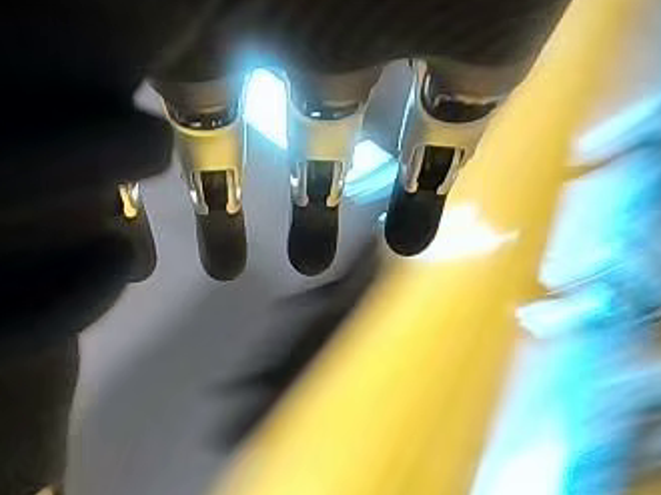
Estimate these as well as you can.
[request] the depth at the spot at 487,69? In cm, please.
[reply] 9
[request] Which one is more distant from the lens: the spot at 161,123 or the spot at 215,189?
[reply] spot at 215,189
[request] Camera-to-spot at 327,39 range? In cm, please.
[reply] 8
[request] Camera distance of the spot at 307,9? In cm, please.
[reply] 7
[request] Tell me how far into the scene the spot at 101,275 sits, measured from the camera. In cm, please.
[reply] 6
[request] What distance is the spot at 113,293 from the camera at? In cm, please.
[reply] 7
